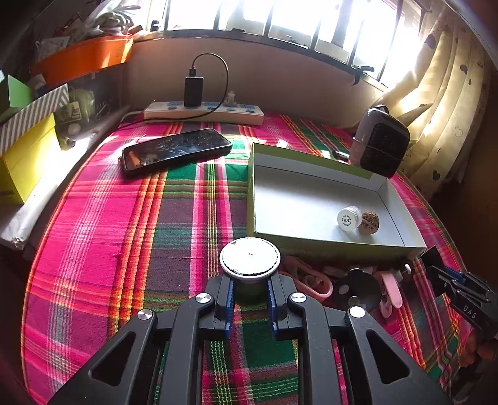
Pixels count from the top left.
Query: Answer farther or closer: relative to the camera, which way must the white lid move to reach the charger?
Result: farther
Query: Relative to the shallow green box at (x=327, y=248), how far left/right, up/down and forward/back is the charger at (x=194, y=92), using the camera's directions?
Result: left: 179 mm, up: 275 mm, forward: 175 mm
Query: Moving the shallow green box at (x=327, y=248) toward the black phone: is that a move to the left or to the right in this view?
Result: left
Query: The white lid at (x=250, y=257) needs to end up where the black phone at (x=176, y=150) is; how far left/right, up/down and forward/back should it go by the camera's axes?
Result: left: 102 mm, up: 112 mm, forward: 139 mm
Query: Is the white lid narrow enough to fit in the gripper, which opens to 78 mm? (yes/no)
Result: yes
